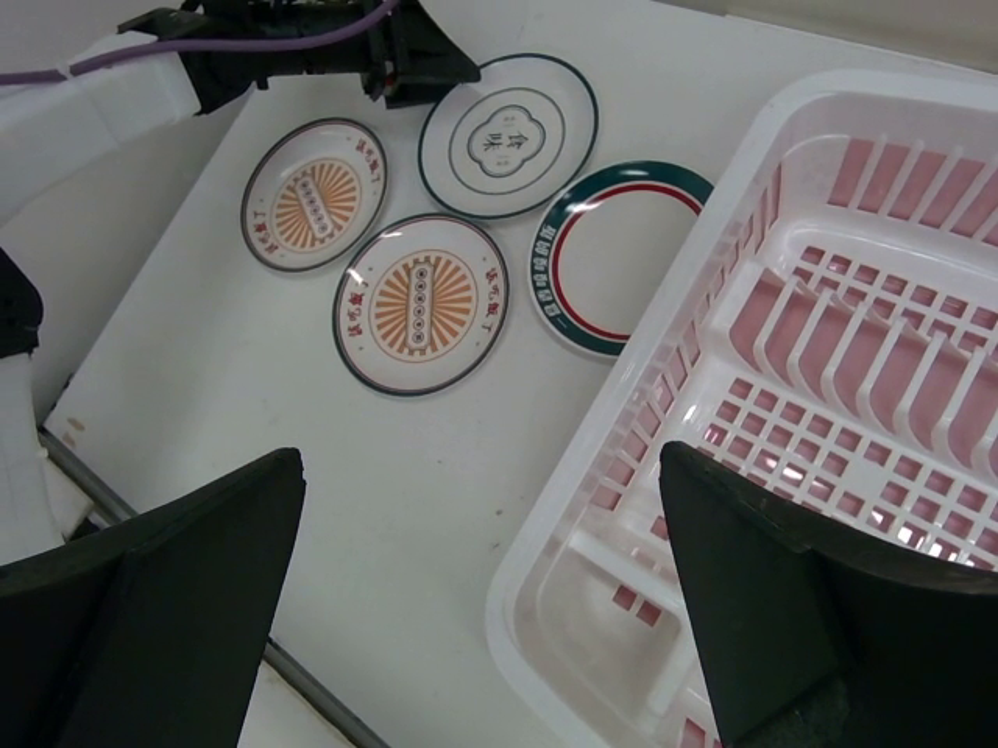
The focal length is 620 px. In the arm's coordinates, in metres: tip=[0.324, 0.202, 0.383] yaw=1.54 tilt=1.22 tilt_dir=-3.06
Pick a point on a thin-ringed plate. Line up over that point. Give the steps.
Thin-ringed plate: at (421, 303)
Going straight down, the gripper lands at: (635, 542)
Offset right in the picture ≈ -0.181 m
Offset up in the picture ≈ 0.224 m
Picture right, in the arm's axes = (cos(yaw), sin(yaw)) = (cos(1.54), sin(1.54)) = (0.031, 1.000)
Picture up, in the arm's axes = (-sin(yaw), cos(yaw)) = (-1.000, 0.031)
Move = offset right × picture right + offset up × picture up = -0.181 × (0.031, 1.000) + 0.224 × (-1.000, 0.031) = (-0.230, -0.174) m
New position = tip + move = (0.324, 0.202) + (-0.230, -0.174) = (0.094, 0.028) m
Length of the move = √((-0.230)² + (-0.174)²) = 0.288 m
Already lined up (within 0.02 m)? 0.288 ≥ 0.02, so no
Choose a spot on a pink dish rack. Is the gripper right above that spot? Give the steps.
Pink dish rack: at (813, 343)
Going straight down, the gripper lands at: (635, 542)
Offset right in the picture ≈ 0.132 m
Offset up in the picture ≈ 0.122 m
Picture right, in the arm's axes = (cos(yaw), sin(yaw)) = (cos(1.54), sin(1.54)) = (0.031, 1.000)
Picture up, in the arm's axes = (-sin(yaw), cos(yaw)) = (-1.000, 0.031)
Move = offset right × picture right + offset up × picture up = 0.132 × (0.031, 1.000) + 0.122 × (-1.000, 0.031) = (-0.118, 0.136) m
New position = tip + move = (0.324, 0.202) + (-0.118, 0.136) = (0.206, 0.338) m
Length of the move = √((-0.118)² + 0.136²) = 0.180 m
Lined up (within 0.02 m)? 0.180 ≥ 0.02, so no
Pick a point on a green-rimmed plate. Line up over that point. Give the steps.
Green-rimmed plate: at (608, 240)
Going straight down, the gripper lands at: (635, 542)
Offset right in the picture ≈ -0.004 m
Offset up in the picture ≈ 0.253 m
Picture right, in the arm's axes = (cos(yaw), sin(yaw)) = (cos(1.54), sin(1.54)) = (0.031, 1.000)
Picture up, in the arm's axes = (-sin(yaw), cos(yaw)) = (-1.000, 0.031)
Move = offset right × picture right + offset up × picture up = -0.004 × (0.031, 1.000) + 0.253 × (-1.000, 0.031) = (-0.253, 0.004) m
New position = tip + move = (0.324, 0.202) + (-0.253, 0.004) = (0.071, 0.206) m
Length of the move = √((-0.253)² + 0.004²) = 0.253 m
Already lined up (within 0.02 m)? 0.253 ≥ 0.02, so no
